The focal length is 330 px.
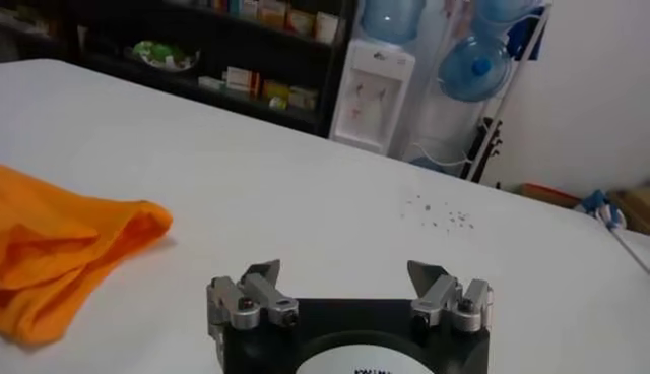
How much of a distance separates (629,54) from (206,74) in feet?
7.269

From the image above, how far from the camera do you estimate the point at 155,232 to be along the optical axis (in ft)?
1.108

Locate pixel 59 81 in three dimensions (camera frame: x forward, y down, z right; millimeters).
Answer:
(644, -208, -527)

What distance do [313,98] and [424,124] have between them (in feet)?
2.143

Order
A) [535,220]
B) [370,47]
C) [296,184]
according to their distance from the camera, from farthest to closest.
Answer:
[370,47] → [535,220] → [296,184]

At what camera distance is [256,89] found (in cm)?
191.0

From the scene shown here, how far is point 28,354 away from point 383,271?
31.4 centimetres

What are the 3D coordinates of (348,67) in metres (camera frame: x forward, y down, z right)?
(1.479, -0.537, 0.089)

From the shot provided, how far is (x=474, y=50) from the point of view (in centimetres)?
139.6

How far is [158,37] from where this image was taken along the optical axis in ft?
6.448

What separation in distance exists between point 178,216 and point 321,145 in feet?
1.064

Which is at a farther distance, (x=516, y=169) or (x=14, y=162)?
(x=516, y=169)

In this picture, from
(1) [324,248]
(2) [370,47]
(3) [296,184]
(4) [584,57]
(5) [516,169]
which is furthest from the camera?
(5) [516,169]

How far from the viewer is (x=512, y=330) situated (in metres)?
0.347

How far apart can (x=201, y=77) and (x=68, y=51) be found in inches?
26.57

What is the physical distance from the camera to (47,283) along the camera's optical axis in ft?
0.872

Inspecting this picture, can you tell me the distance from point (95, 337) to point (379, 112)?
1477mm

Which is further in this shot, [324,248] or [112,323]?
[324,248]

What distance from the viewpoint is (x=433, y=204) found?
54.2 cm

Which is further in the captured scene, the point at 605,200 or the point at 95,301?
the point at 605,200

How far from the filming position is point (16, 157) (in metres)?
0.421

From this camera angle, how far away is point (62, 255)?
0.289 metres

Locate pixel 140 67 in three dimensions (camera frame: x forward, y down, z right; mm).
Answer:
(1842, -673, -1051)
